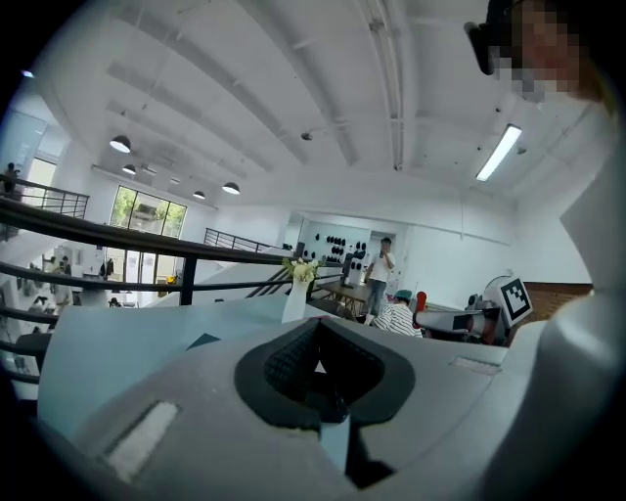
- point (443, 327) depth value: 0.15 m
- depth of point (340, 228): 5.30 m
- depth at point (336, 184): 3.81 m
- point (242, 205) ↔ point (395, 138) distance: 5.38 m
